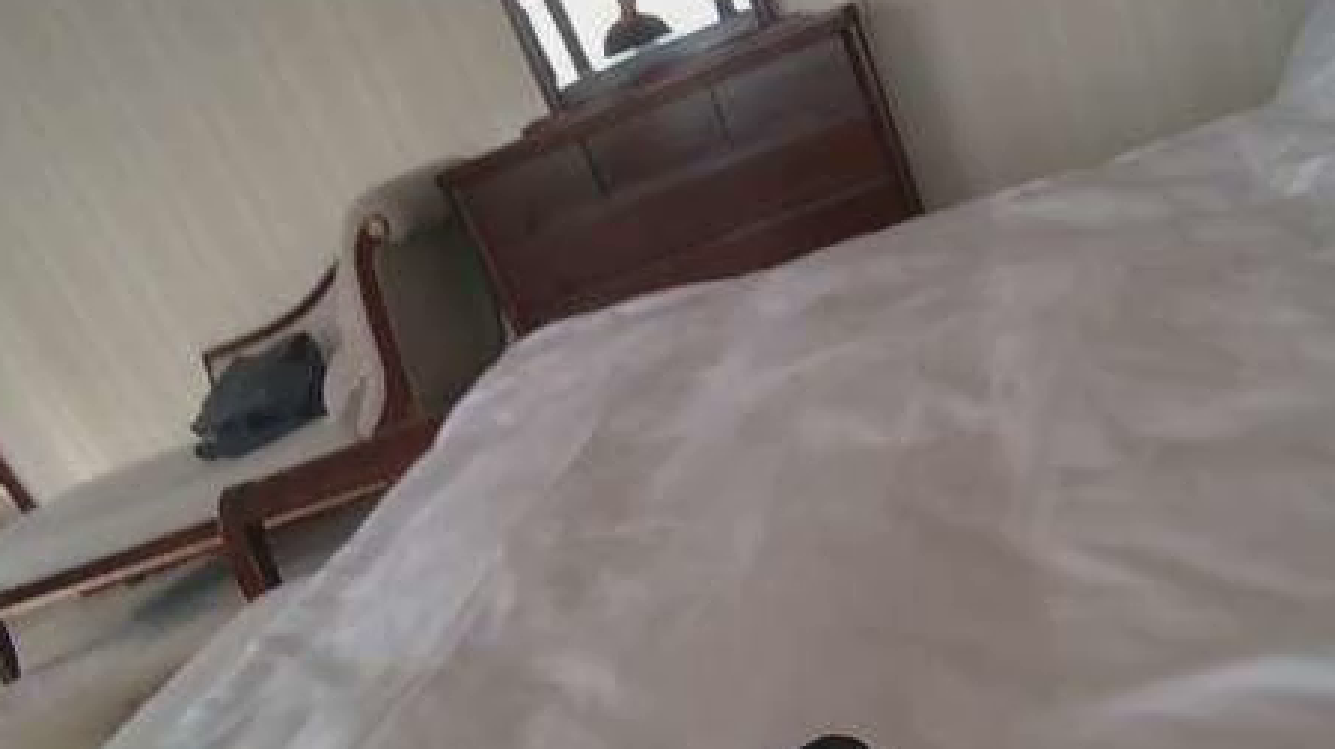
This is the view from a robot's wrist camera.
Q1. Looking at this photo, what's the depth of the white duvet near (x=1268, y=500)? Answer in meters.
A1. Along the camera's viewing axis, the white duvet near (x=1268, y=500) is 0.585 meters out.

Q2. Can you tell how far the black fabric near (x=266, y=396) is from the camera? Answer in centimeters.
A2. In camera coordinates, the black fabric near (x=266, y=396) has a depth of 322.1 centimeters.

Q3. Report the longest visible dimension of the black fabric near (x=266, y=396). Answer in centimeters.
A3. The object referred to as the black fabric near (x=266, y=396) is roughly 40.6 centimeters long.

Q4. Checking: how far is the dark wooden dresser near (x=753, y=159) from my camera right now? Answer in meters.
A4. The camera is separated from the dark wooden dresser near (x=753, y=159) by 2.939 meters.

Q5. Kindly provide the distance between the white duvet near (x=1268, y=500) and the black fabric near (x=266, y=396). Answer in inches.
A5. Measured point to point, the white duvet near (x=1268, y=500) and the black fabric near (x=266, y=396) are 125.6 inches apart.

